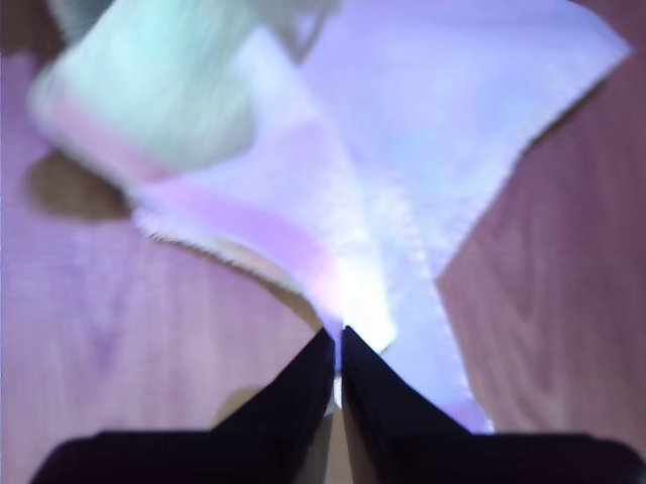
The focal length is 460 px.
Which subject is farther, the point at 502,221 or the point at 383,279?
the point at 502,221

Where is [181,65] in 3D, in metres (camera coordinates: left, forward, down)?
(0.059, 0.183, -0.072)

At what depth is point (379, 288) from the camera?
19.6 cm

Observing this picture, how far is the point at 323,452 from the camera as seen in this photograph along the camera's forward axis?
0.349ft

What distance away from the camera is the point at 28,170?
0.175 meters

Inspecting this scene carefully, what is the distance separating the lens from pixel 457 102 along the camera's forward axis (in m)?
0.223

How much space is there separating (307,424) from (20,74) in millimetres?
184

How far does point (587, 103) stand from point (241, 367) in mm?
228

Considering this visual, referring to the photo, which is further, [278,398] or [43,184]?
[43,184]

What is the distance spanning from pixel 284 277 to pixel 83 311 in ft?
0.249

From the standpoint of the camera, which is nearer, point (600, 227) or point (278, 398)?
point (278, 398)

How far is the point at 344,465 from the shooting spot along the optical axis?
0.182 meters

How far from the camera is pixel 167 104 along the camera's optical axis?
180 millimetres

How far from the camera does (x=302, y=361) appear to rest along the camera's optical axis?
10.6 centimetres

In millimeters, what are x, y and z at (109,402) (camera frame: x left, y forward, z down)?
(80, 167, 58)

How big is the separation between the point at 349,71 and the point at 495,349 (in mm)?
144

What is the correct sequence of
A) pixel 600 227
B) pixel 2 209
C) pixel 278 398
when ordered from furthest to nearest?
pixel 600 227
pixel 2 209
pixel 278 398

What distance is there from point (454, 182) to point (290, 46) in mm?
98

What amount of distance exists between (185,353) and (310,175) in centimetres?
8.7

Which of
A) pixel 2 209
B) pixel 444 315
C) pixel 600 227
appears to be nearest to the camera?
pixel 2 209

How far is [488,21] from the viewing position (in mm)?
241

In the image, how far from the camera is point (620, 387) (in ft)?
0.723

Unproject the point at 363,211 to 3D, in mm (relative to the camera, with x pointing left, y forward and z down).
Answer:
(-15, 199, -15)
